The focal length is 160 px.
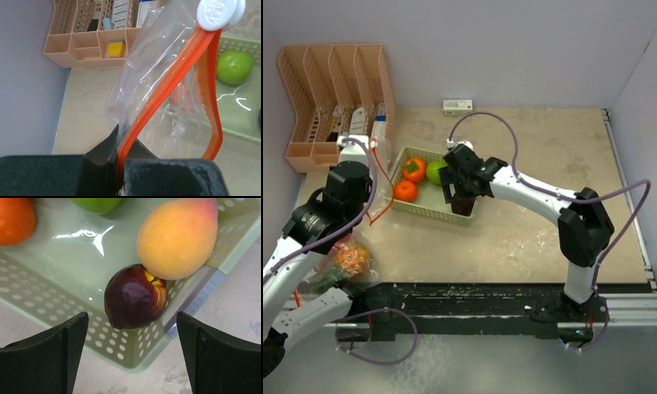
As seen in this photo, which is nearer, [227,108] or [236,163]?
[236,163]

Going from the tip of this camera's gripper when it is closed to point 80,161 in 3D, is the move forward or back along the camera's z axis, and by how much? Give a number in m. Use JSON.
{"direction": "back", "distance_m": 0.115}

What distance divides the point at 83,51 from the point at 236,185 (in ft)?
1.687

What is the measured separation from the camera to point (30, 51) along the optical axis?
42.2cm

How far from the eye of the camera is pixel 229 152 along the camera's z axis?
0.361 metres

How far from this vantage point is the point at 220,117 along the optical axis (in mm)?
382

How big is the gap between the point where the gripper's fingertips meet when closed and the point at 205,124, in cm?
30.3

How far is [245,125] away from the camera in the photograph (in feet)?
1.198

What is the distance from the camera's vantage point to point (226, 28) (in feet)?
0.204

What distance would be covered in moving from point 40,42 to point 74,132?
27.8cm

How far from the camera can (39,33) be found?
449 mm

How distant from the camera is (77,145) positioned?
0.447m

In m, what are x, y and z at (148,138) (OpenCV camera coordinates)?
(0.039, 0.097, 0.397)

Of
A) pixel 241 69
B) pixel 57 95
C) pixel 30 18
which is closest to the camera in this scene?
pixel 241 69

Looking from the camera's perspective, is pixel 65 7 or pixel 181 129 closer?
pixel 181 129

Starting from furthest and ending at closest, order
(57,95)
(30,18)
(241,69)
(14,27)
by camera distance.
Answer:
1. (57,95)
2. (30,18)
3. (14,27)
4. (241,69)

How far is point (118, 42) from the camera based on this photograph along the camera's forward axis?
449mm

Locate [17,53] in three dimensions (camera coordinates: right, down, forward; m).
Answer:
(-0.285, -0.113, 0.389)

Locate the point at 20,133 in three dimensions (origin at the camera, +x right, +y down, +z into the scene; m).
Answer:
(-0.285, 0.086, 0.400)

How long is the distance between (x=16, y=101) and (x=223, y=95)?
0.514 meters

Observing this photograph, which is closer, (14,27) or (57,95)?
(14,27)

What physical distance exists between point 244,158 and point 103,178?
1.356 feet

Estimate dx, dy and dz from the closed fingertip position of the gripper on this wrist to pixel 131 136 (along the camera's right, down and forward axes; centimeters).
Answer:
(0.7, -0.7, -7.0)

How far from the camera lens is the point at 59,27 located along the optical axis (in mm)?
509

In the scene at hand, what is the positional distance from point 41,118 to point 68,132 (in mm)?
91

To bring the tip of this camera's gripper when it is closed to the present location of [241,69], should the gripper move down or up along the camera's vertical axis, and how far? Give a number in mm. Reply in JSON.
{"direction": "up", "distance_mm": 89}

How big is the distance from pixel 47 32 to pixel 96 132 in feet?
1.112
